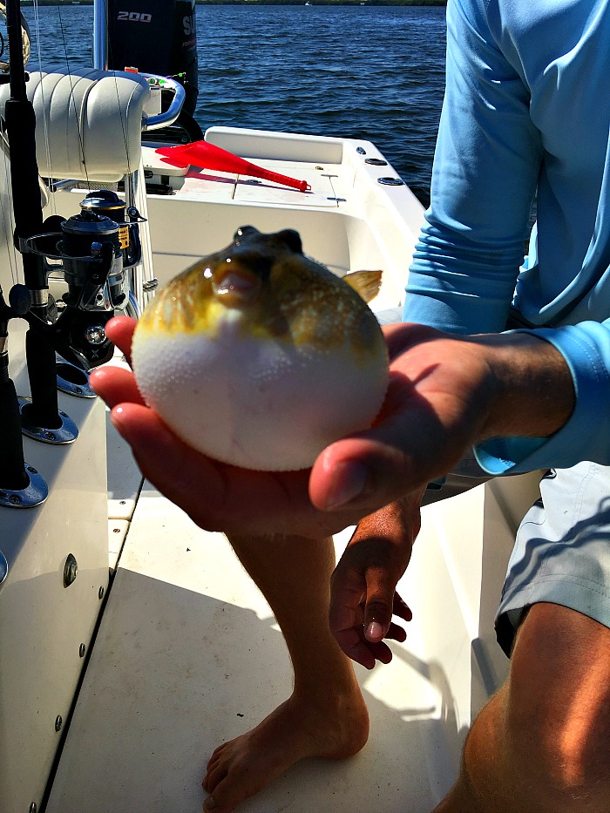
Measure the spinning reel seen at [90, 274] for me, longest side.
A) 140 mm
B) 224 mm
A
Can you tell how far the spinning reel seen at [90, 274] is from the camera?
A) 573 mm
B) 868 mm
B
